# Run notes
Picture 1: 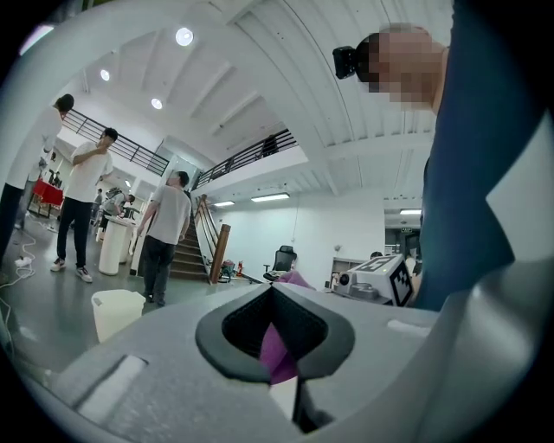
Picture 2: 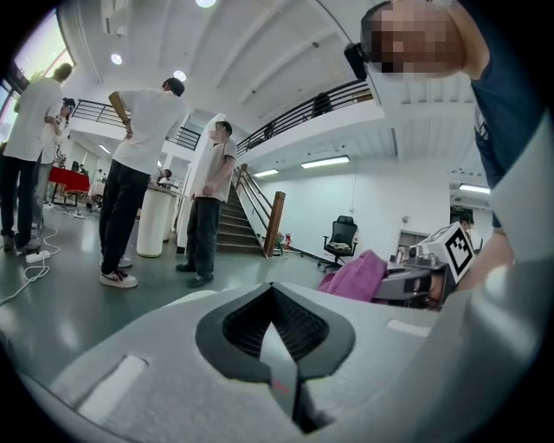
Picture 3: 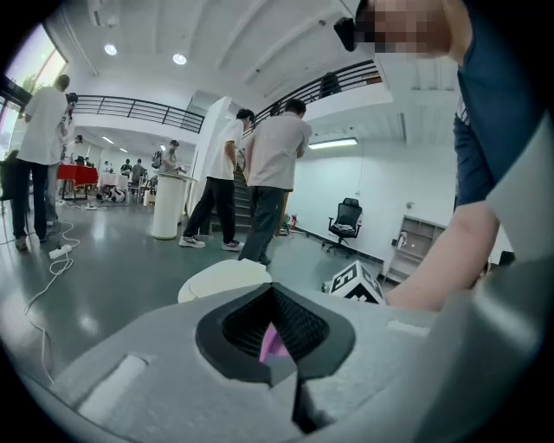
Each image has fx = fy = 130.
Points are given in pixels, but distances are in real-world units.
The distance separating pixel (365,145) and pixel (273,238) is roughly ten feet.
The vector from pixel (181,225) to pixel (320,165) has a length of twelve feet.
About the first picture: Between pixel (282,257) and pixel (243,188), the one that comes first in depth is pixel (282,257).
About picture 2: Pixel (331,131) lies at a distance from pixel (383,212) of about six feet.
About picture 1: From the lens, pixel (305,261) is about nine feet away.
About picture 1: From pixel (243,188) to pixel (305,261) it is eight feet.
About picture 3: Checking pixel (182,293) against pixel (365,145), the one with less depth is pixel (182,293).
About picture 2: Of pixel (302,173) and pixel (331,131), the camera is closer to pixel (331,131).
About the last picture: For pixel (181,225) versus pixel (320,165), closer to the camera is pixel (181,225).
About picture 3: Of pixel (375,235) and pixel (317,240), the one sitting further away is pixel (317,240).
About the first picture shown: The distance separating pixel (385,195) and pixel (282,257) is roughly ten feet.
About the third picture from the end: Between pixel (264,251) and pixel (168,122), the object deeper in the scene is pixel (168,122).
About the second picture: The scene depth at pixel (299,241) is twelve feet.
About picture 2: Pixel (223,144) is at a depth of four feet.
